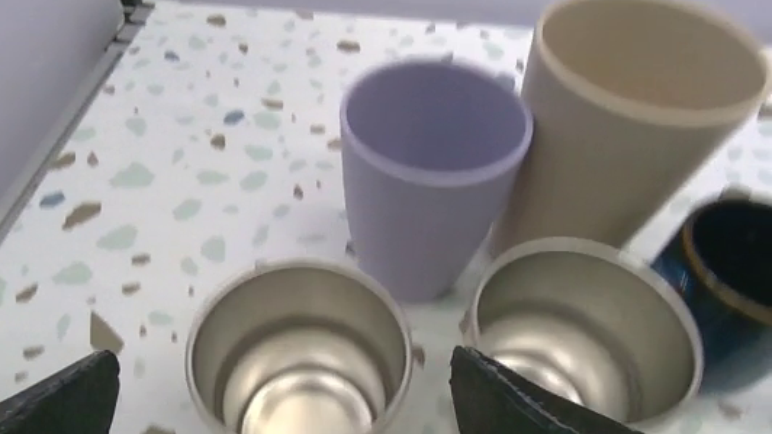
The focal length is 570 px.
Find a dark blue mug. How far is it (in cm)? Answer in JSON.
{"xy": [695, 256], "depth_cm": 21.7}
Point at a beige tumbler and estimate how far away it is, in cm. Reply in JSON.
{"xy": [642, 80], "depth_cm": 25.7}
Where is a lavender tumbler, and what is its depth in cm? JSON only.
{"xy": [434, 132], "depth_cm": 27.7}
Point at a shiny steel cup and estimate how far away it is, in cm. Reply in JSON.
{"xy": [573, 314], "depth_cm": 24.3}
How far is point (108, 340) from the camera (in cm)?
29.2
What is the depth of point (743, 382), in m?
0.242
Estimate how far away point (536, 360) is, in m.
0.272
